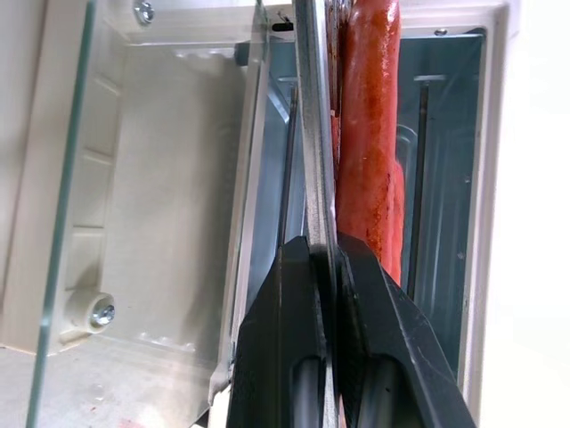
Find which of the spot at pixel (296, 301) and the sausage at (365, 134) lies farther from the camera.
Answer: It's the sausage at (365, 134).
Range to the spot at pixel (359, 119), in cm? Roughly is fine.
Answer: Roughly 10 centimetres from the viewpoint.
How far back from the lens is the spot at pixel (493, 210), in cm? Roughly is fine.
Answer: 20 centimetres or so.
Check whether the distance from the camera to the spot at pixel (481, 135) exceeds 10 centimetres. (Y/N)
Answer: Y
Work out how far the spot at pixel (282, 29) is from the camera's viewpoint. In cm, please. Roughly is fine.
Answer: 26 centimetres or so.
